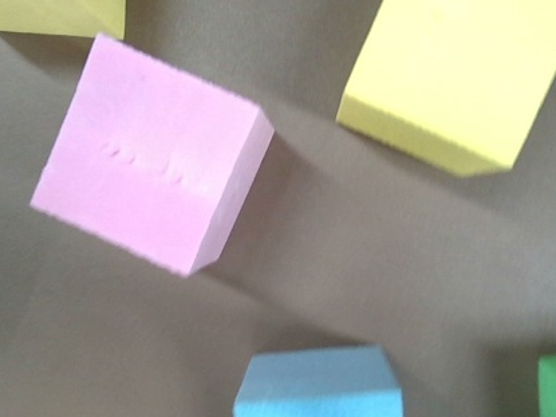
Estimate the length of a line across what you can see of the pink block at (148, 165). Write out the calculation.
True size ≈ 6.2 cm
Endpoints: (114, 244), (189, 75)
Size in the image = sqrt((189 - 114)^2 + (244 - 75)^2) = 185 px
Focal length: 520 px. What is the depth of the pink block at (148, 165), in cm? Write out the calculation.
Distance from the camera = focal length * true size / size in the image = 520 * 6.2 / 185 = 17.4 cm
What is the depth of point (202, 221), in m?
0.177
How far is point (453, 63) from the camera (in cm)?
16.6
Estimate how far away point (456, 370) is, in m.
0.241
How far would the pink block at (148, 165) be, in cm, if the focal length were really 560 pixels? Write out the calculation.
Distance from the camera = focal length * true size / size in the image = 560 * 6.2 / 185 = 18.8 cm
